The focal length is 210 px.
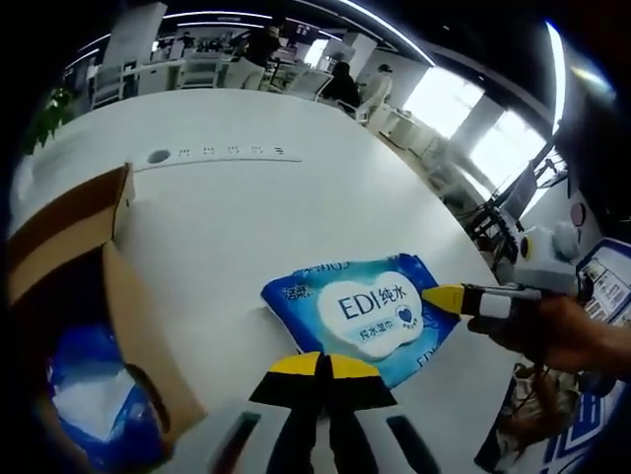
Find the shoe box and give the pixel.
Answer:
(118, 297)

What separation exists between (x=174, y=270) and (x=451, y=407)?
1.103 ft

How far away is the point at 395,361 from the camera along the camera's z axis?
0.14m

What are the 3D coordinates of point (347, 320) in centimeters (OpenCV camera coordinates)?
(1.7, 4.7, 14.7)

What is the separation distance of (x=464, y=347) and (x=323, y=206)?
29.4 cm

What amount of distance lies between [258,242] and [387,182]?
0.35 meters

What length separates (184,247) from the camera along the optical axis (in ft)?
0.55

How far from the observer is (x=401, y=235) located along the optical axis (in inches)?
12.68

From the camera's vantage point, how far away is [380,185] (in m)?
0.40

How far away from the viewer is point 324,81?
1.52 meters

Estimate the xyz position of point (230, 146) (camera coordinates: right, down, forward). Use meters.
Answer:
(-0.160, -0.185, 0.290)

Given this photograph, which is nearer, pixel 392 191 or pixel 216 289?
pixel 216 289

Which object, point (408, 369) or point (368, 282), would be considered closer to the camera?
point (408, 369)

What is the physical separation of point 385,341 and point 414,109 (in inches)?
189.40

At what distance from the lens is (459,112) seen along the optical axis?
8.715 feet

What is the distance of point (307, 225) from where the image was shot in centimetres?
24.7

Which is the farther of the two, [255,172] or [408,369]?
[255,172]

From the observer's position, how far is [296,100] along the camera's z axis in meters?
0.65
